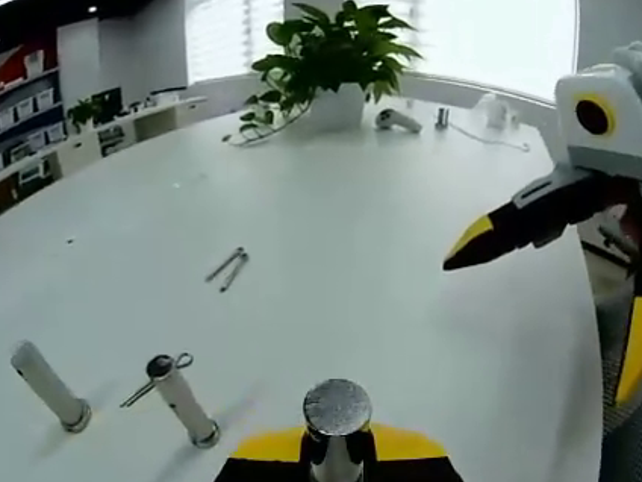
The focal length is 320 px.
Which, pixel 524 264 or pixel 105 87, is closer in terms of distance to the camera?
pixel 524 264

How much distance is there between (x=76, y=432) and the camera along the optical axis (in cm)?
13.0

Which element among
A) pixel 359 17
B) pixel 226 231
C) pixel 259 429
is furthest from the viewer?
pixel 359 17

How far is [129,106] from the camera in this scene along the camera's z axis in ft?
9.959

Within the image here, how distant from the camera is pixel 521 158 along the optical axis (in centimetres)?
69.1

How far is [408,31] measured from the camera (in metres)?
2.020

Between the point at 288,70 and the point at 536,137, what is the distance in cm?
108.3

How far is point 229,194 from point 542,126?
227.5cm

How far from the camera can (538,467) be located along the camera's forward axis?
111 mm

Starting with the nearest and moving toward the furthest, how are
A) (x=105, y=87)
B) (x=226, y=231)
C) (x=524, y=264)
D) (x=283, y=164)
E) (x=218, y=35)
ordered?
1. (x=524, y=264)
2. (x=226, y=231)
3. (x=283, y=164)
4. (x=218, y=35)
5. (x=105, y=87)

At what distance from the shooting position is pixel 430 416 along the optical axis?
0.151 meters

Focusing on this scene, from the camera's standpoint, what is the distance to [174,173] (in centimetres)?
54.8

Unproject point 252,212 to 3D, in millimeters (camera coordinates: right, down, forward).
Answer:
(-81, -34, 375)

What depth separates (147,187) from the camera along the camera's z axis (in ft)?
1.637

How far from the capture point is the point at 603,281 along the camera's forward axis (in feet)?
4.482

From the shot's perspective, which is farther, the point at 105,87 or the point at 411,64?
the point at 105,87

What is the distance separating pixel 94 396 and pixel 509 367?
0.923 ft

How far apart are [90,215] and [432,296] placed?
0.503 meters

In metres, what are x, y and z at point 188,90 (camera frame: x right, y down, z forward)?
(-1.707, -2.016, 3.608)

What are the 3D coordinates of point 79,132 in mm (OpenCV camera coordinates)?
(-2377, -1182, 2391)

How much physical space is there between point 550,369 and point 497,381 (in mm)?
49

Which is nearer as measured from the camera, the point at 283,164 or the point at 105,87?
the point at 283,164

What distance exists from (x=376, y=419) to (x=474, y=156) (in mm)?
635
